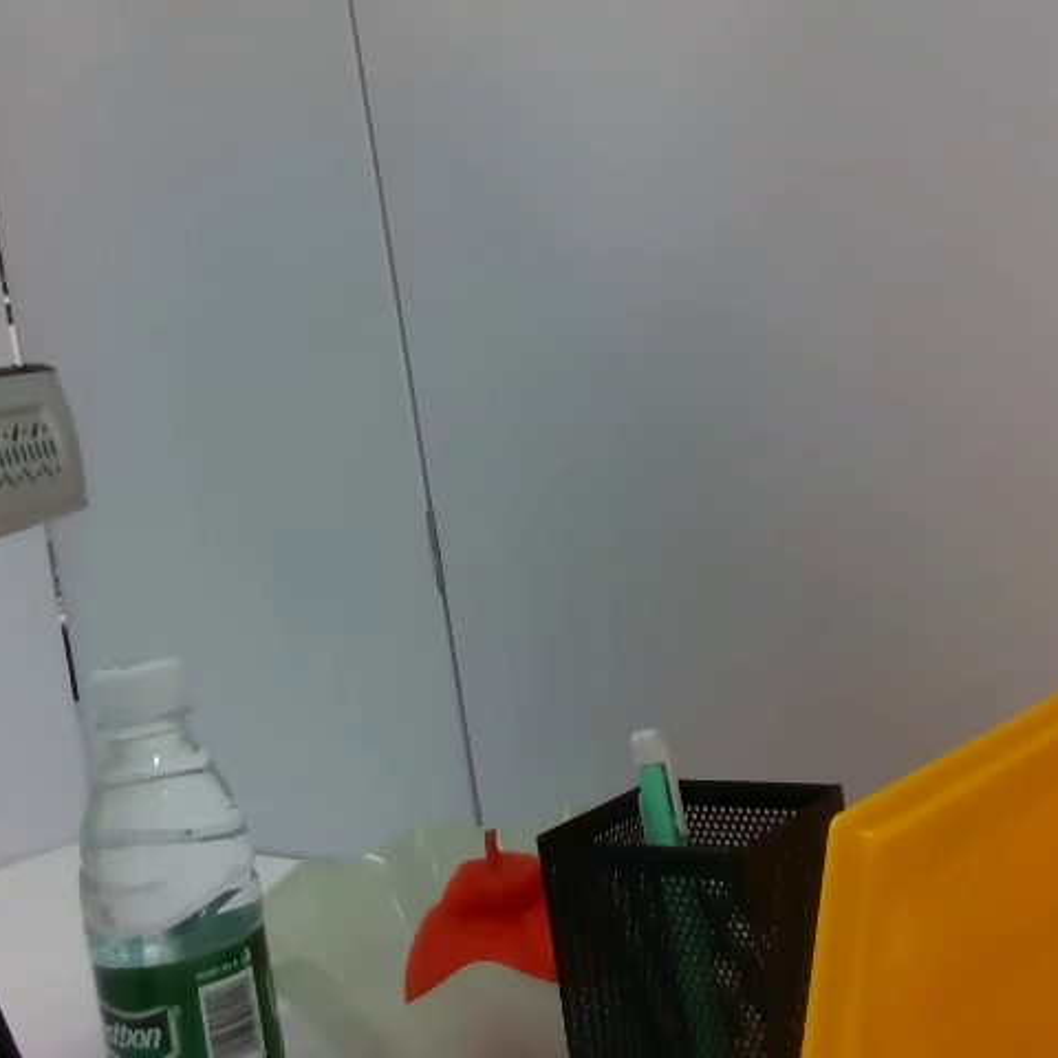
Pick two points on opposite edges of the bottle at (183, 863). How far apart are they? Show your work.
Real span ≈ 5.9 cm
Edges: (80, 878), (253, 854)
Span in the image = √((253 − 80)² + (878 − 854)²) = 175 px
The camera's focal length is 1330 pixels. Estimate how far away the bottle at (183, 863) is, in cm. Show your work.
Distance = focal length × real span ÷ span in the image = 1330 × 5.9 ÷ 175 = 44.8 cm
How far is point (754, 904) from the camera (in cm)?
38.2
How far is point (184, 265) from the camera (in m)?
0.862
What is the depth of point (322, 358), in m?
0.784
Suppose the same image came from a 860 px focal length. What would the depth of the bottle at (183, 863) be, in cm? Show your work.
Distance = focal length × real span ÷ span in the image = 860 × 5.9 ÷ 175 = 29.0 cm
